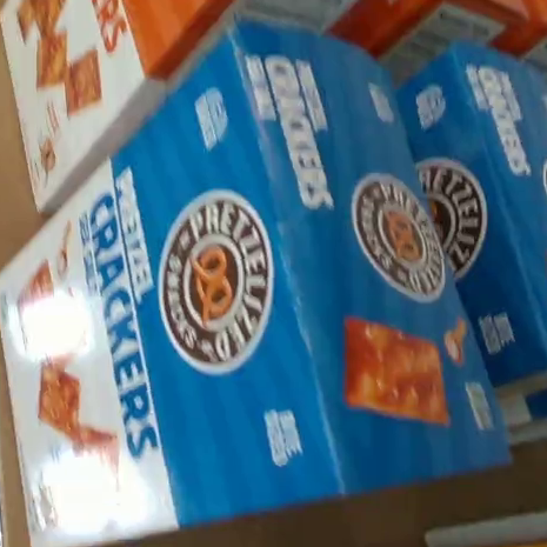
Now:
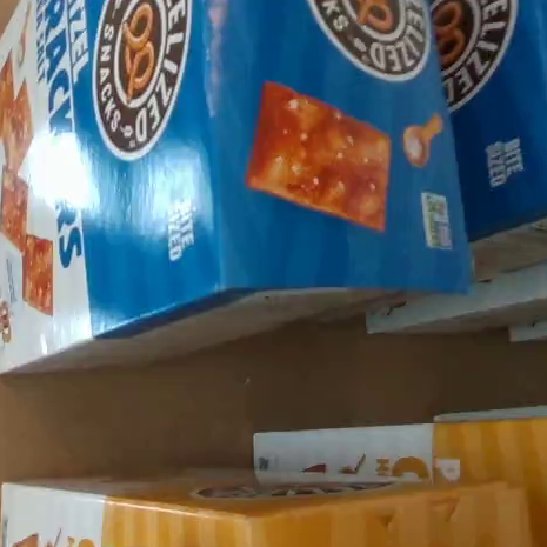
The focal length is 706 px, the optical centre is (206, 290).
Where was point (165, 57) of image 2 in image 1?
[245, 294]
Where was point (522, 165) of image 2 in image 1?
[513, 335]
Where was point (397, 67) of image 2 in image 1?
[428, 287]
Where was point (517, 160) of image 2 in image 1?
[507, 331]
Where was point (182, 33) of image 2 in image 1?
[264, 279]
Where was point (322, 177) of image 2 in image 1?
[399, 388]
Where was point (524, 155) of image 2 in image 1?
[512, 327]
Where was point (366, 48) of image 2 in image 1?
[406, 277]
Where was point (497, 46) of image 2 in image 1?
[474, 240]
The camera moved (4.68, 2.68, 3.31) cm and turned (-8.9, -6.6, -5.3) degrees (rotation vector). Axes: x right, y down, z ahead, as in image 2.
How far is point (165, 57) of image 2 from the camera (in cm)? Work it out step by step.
In image 1: (245, 294)
Lens distortion: small
Corrected for the turn = (245, 294) rotated by (8.9, 6.6, 5.3) degrees = (333, 190)
Parallax in x = 333 - 165 = 168 px
Pixels from centre = 333 - 206 = 127 px
Depth = (focal length * move right - pixels from centre * move ahead) / parallax = (706 * 4.68 - 127 * 3.31) / 168 = (3304.08 - 420.37) / 168 = 2883.71 / 168 = 17.2 cm
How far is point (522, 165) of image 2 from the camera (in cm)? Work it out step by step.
In image 1: (513, 335)
Lens distortion: small
Corrected for the turn = (513, 335) rotated by (8.9, 6.6, 5.3) degrees = (614, 258)
Parallax in y = 258 - 165 = 93 px
Pixels from centre = 258 - 290 = -32 px
Depth = (focal length * move down - pixels from centre * move ahead) / parallax = (706 * 2.68 - (-32) * 3.31) / 93 = (1892.08 - (-105.92)) / 93 = 1998 / 93 = 21.5 cm
